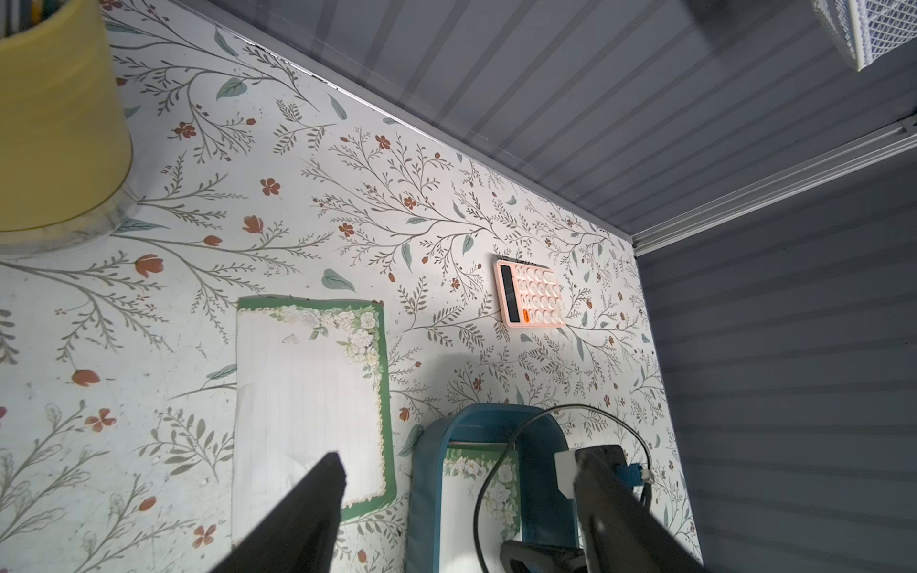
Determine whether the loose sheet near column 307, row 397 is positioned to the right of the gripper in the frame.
No
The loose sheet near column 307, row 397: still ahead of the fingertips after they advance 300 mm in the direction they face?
No
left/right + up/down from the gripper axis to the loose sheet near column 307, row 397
Left: 122 mm, down: 106 mm
